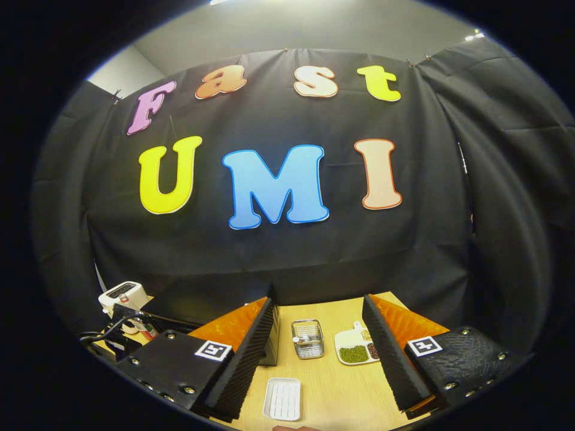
From the lens, the surface at <411, 209> is about 63 centimetres away.
The surface at <418, 301> sits 59 centimetres from the camera.
Of the surface at <275, 212> and the surface at <327, 355>, the one farther from the camera is the surface at <275, 212>.
